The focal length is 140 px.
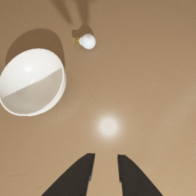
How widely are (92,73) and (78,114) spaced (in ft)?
0.284

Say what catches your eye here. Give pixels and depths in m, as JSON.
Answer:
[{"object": "bowl", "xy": [32, 83], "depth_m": 0.303}, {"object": "bulb", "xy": [85, 41], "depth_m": 0.278}]

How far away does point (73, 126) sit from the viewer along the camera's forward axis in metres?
0.263

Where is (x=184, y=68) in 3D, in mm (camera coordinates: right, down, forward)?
(156, -53, 248)

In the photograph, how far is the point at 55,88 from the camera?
28.9cm

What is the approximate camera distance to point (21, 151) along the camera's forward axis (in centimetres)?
27.2

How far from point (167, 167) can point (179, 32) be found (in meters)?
0.246

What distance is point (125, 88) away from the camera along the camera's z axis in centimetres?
26.2

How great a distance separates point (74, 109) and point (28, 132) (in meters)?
0.098

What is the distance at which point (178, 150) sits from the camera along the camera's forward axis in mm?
216

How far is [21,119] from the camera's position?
29.1 cm

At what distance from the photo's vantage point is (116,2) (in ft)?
1.057

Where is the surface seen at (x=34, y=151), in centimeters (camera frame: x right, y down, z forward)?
(-11.5, 9.7, 26.6)

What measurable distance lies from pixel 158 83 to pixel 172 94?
3.1cm

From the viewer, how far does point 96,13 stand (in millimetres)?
325

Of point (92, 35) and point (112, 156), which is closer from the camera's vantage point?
point (112, 156)
